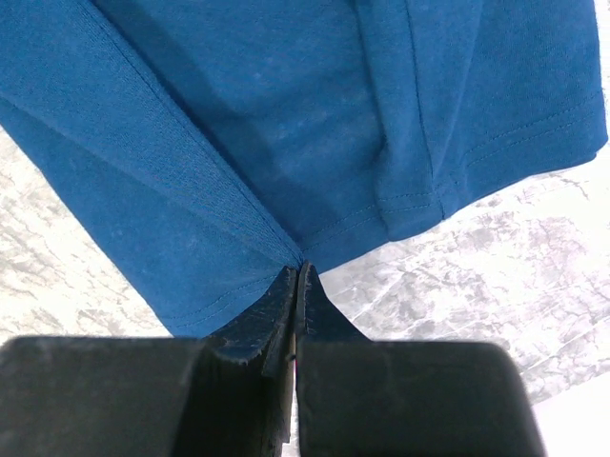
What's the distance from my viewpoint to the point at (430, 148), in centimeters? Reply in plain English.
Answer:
The point at (430, 148) lies at roughly 15.4 cm from the camera.
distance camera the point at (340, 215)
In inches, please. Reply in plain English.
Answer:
From where the picture was taken, the point at (340, 215) is about 7.2 in away.
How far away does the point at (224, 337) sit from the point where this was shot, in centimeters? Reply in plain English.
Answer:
The point at (224, 337) lies at roughly 7.8 cm from the camera.
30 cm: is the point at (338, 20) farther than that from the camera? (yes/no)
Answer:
No
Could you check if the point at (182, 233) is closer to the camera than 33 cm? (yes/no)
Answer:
Yes
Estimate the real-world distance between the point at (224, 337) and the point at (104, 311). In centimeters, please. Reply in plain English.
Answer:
Taking depth into account, the point at (224, 337) and the point at (104, 311) are 15.9 cm apart.
